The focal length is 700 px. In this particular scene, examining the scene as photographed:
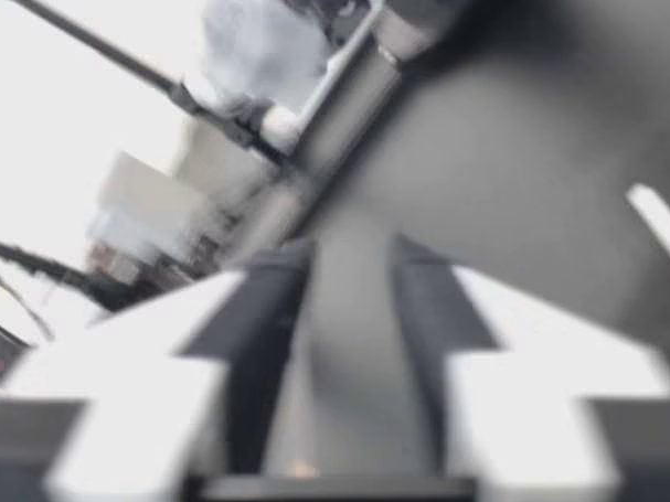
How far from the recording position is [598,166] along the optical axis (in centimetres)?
40.2

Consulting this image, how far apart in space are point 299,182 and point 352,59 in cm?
17.2

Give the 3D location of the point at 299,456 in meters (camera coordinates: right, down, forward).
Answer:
(-0.028, 0.161, 0.548)

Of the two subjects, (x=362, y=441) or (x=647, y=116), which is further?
(x=362, y=441)

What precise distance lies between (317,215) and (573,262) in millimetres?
427

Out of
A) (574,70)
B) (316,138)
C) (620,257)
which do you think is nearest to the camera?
(620,257)

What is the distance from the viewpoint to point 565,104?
18.11 inches

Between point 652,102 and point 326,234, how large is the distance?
39.3cm

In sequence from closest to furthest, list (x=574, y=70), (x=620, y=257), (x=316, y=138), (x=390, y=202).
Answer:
(x=620, y=257)
(x=574, y=70)
(x=390, y=202)
(x=316, y=138)

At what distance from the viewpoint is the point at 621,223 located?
36.5 centimetres

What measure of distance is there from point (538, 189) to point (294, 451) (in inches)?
11.12

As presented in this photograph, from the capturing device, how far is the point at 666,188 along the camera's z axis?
0.35 metres

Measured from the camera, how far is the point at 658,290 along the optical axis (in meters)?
0.32

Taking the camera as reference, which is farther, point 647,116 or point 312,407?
point 312,407

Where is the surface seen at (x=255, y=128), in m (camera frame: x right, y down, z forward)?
(-0.104, -0.161, 0.926)

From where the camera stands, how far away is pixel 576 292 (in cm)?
37.0

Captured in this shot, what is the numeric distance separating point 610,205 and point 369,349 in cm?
22.2

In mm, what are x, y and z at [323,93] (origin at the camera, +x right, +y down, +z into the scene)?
(-15, -210, 937)

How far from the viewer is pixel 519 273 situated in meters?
0.42

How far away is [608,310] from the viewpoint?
34.5 cm

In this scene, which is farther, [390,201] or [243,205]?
[243,205]

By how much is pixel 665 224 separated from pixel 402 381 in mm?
202

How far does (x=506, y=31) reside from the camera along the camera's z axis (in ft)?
1.93
